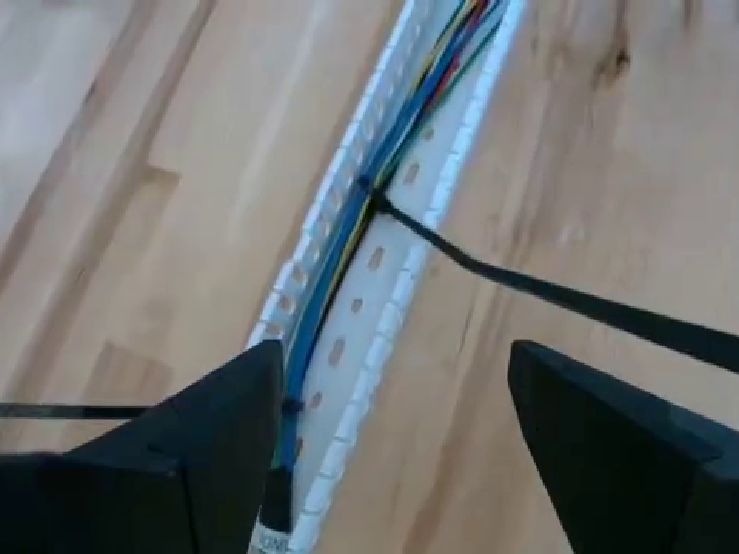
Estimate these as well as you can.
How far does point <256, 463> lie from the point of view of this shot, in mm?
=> Roughly 88mm
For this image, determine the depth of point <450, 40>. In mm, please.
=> Roughly 291mm
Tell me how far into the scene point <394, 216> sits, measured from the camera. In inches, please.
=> Roughly 10.3in
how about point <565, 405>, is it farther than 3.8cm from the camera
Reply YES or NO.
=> YES
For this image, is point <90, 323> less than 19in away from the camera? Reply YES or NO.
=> YES
